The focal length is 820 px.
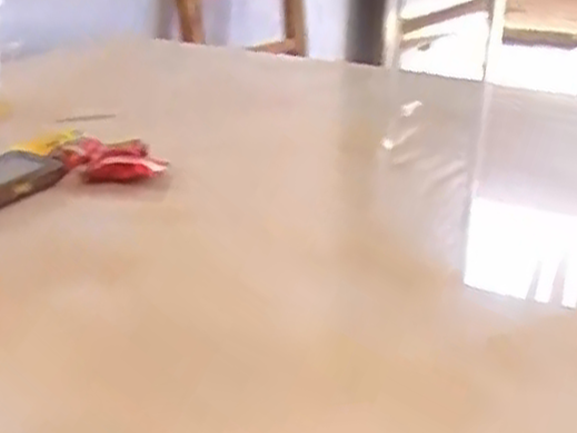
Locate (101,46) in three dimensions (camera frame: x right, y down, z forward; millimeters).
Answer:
(-247, -225, 1091)

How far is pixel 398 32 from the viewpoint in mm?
2430

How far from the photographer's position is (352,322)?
1.564 feet

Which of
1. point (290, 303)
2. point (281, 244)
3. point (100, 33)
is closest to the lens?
point (290, 303)

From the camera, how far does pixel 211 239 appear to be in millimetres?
564

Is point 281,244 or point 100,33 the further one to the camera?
point 100,33

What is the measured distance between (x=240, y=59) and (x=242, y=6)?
0.610 meters

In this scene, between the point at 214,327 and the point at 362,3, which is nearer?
the point at 214,327

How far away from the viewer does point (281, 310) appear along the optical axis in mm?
497

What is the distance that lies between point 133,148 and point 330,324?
0.978 feet

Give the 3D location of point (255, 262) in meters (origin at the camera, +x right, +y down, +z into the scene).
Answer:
(-0.021, 0.029, 0.523)

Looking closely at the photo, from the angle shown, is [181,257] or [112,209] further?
[112,209]

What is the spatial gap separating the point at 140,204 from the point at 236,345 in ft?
0.622

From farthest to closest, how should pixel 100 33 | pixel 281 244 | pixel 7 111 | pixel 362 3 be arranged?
pixel 362 3
pixel 100 33
pixel 7 111
pixel 281 244

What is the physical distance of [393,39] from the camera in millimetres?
2415

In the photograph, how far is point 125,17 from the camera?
114.5cm

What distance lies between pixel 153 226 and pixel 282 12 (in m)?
1.040

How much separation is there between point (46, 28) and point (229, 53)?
0.260 metres

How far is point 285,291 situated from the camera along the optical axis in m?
0.502

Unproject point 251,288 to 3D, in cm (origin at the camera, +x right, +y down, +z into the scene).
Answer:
(-2.3, 4.5, 51.0)

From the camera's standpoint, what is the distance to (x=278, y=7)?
1557 millimetres

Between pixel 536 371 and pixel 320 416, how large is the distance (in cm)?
12.2

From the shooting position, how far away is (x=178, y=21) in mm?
1392
